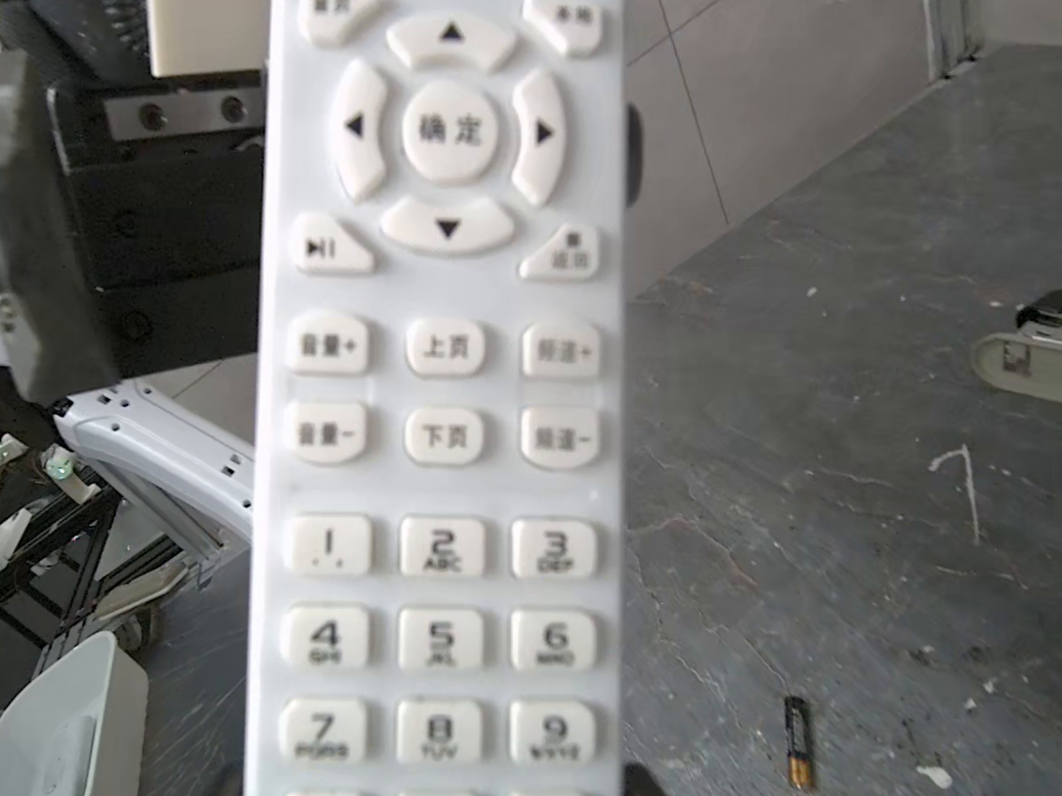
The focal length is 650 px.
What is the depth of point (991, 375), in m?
0.423
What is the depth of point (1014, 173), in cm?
54.1
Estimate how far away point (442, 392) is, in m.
0.077
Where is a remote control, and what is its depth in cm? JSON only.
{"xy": [436, 501], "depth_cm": 7.6}
